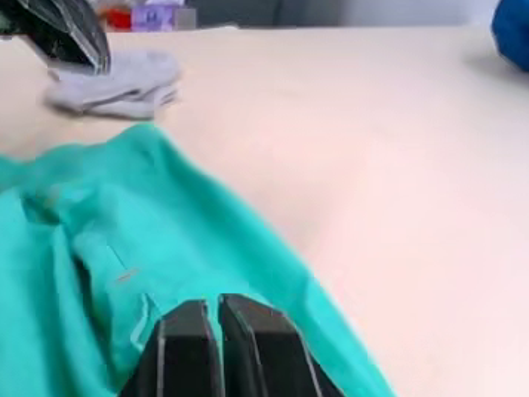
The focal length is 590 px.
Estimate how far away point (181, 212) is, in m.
0.337
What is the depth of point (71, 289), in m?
0.249
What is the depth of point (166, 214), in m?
0.331
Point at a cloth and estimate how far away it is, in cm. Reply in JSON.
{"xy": [137, 86], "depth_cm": 54.8}
